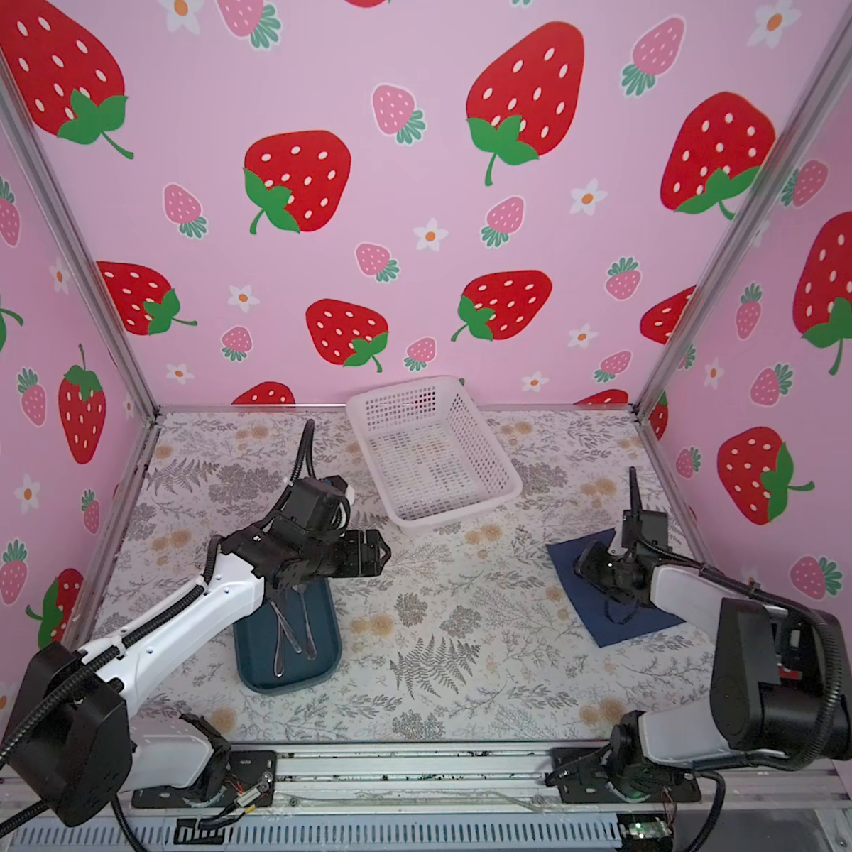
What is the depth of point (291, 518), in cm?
63.8
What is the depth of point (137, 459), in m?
1.217
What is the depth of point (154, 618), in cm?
48.2
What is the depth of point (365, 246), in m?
0.985
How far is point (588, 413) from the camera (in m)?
1.250
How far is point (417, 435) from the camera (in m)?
1.181
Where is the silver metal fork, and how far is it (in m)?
(283, 632), 0.891 m
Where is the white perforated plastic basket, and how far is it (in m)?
(432, 459), 1.138 m
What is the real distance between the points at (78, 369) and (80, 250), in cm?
21.6
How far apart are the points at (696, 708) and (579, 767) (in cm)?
26.0
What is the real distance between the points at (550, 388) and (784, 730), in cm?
90.3
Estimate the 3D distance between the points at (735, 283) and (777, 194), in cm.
15.7
